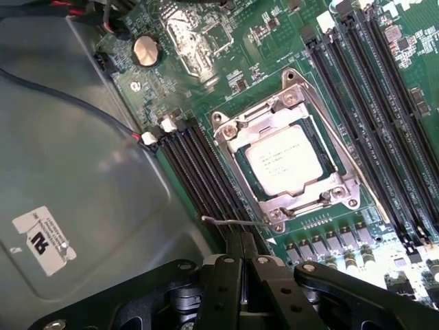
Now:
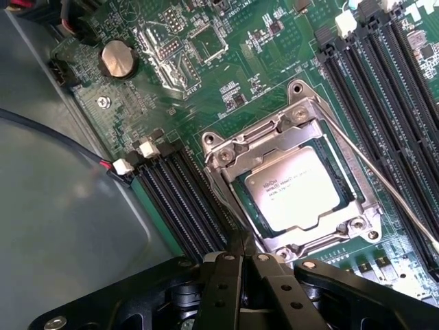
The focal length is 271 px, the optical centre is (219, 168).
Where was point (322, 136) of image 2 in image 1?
[309, 116]
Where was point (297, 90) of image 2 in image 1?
[290, 77]
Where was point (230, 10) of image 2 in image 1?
[235, 9]
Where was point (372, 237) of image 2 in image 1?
[352, 204]
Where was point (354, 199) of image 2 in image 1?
[335, 171]
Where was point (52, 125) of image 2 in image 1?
[96, 104]
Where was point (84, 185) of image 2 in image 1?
[119, 154]
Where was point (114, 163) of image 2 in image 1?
[142, 136]
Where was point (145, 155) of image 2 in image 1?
[166, 130]
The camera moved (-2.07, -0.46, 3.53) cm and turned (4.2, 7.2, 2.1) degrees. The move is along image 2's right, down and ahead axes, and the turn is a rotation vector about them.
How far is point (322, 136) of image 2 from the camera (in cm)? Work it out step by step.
Same point in image 1: (309, 116)
Lens distortion: small
Without the rotation = (309, 116) rotated by (-4.2, -7.2, -2.1) degrees = (270, 135)
Shift in x = 270 − 322 = -52 px
Pixels from centre = 270 − 219 = 51 px
Depth = (focal length × move right − pixels from centre × move ahead) / shift = (271 × (-2.07) − 51 × 3.53) / (-52) = (-560.97 − 180.03) / (-52) = -741 / (-52) = 14.2 cm
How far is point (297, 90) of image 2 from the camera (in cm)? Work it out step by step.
Same point in image 1: (290, 77)
Lens distortion: small
Without the rotation = (290, 77) rotated by (-4.2, -7.2, -2.1) degrees = (251, 99)
Shift in x = 251 − 297 = -46 px
Pixels from centre = 251 − 219 = 32 px
Depth = (focal length × move right − pixels from centre × move ahead) / shift = (271 × (-2.07) − 32 × 3.53) / (-46) = (-560.97 − 112.96) / (-46) = -673.93 / (-46) = 14.7 cm
